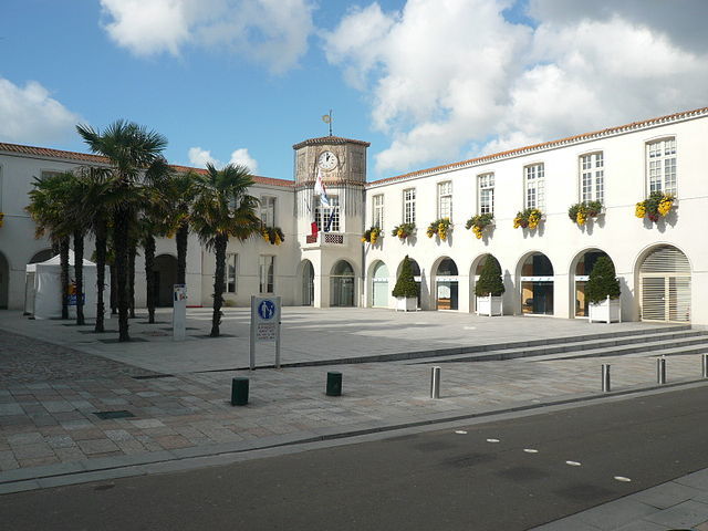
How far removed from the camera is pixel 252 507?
5.19 metres

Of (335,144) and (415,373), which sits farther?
(335,144)

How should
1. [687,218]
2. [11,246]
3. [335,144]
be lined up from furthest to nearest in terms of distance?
[335,144], [11,246], [687,218]

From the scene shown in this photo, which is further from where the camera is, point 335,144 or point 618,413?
point 335,144

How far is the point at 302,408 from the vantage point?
9297 millimetres

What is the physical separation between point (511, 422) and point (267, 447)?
3.70 m

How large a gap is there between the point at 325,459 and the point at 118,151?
1314 cm

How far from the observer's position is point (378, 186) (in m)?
37.9

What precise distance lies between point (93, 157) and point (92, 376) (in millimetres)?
26787

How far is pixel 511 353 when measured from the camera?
16.2 m

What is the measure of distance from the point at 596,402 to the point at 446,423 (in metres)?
3.41

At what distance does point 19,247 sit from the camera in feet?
104

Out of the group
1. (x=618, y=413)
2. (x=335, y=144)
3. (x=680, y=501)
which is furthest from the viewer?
(x=335, y=144)

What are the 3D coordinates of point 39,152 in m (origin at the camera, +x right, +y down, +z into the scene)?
(-16.37, -5.90, 32.28)

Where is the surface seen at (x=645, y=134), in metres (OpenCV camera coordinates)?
(11.80, -5.31, 25.12)

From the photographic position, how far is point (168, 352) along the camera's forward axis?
15.5 metres

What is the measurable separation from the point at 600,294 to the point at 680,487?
20537 mm

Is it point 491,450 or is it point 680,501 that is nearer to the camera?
point 680,501

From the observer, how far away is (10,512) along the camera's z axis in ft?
16.5

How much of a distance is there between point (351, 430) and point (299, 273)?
32.5 metres

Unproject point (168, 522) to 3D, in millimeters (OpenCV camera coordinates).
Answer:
(-1439, 1998, 4820)

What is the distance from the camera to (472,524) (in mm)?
4852

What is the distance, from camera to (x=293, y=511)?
5082mm
